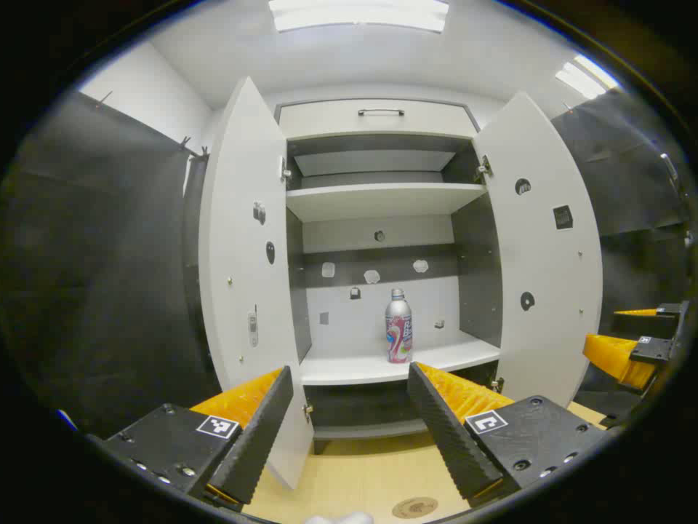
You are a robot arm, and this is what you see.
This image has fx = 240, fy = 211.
the spot at (x=183, y=373) distance to camera - 70.1 cm
lens-to-spot at (x=153, y=276) distance - 68.2 cm
the spot at (x=451, y=143) depth - 48.5 cm
closer to camera (the spot at (x=165, y=335) vs the spot at (x=288, y=243)) - the spot at (x=288, y=243)
depth reading for the spot at (x=383, y=139) - 48.2 cm
the spot at (x=329, y=99) camera range - 46.1 cm
line length the spot at (x=183, y=373) to the spot at (x=165, y=335) - 21.2 cm
